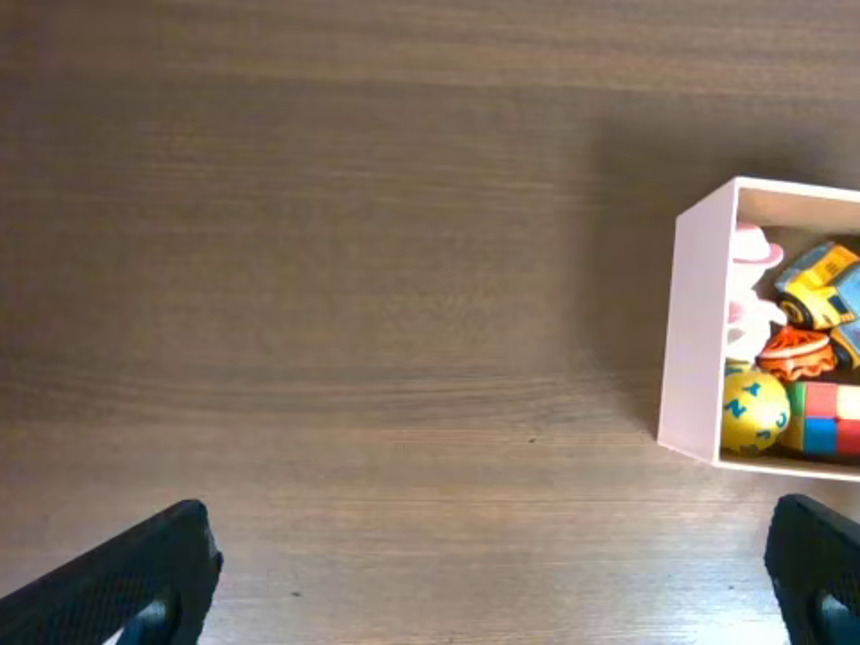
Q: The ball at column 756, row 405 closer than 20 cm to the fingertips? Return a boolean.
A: False
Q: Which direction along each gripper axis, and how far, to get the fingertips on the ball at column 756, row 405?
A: 18.1 cm right, then 15.8 cm down, then 26.9 cm forward
